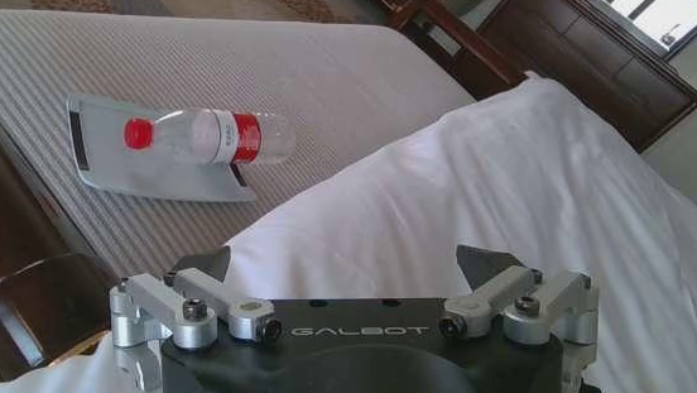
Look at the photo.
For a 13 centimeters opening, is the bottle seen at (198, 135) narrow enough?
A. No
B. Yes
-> B.
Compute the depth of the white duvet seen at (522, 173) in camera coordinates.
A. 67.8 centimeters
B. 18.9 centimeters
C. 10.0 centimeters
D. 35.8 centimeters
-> A.
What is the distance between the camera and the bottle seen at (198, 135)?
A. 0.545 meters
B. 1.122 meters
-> A.
